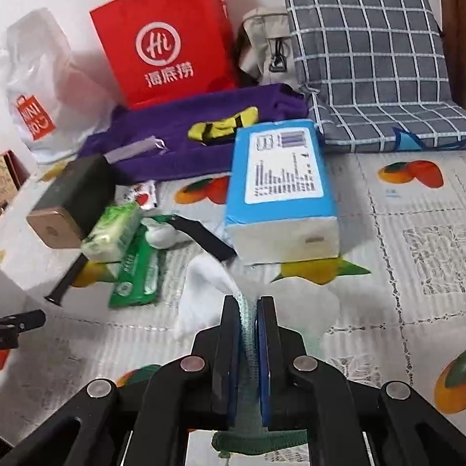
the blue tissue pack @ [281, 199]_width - 8.7 cm
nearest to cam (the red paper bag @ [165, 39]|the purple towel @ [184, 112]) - The red paper bag
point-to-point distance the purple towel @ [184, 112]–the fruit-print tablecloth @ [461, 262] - 49.8 cm
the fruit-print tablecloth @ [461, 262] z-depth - 21.9 cm
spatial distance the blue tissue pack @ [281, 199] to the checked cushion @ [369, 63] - 32.9 cm
